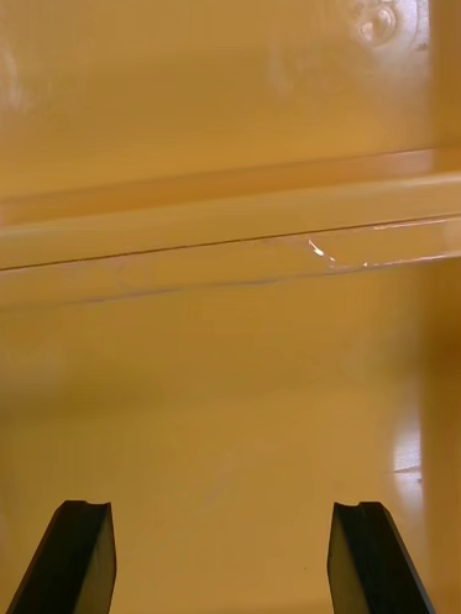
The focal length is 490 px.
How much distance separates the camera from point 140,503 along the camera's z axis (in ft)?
0.933

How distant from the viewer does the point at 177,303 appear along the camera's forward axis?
246 mm

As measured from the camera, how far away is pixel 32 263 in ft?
0.564

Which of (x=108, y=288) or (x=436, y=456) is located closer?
(x=108, y=288)

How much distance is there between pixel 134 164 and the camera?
8.77 inches

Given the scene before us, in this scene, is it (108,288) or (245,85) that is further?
(245,85)

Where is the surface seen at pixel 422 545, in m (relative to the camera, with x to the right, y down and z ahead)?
(0.115, 0.143, 0.300)

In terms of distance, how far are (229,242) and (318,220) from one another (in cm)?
3.2

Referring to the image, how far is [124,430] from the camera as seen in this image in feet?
0.880

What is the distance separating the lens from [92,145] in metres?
0.219

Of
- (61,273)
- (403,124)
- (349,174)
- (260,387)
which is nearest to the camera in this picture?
(61,273)

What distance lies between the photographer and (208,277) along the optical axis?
175 millimetres

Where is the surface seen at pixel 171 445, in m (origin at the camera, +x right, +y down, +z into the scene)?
(-0.033, 0.076, 0.272)

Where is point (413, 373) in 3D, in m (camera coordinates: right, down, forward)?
(0.097, 0.035, 0.262)

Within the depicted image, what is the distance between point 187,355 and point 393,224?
0.129 metres

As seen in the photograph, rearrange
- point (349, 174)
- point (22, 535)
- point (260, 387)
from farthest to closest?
point (22, 535) > point (260, 387) > point (349, 174)

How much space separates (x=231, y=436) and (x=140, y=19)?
21.1cm

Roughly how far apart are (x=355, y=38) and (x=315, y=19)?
2.0cm

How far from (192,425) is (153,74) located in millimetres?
178

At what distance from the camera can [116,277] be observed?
0.571ft

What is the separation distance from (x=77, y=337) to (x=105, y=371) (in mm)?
23

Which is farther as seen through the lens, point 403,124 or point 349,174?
point 403,124

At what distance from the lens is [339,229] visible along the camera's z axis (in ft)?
0.556
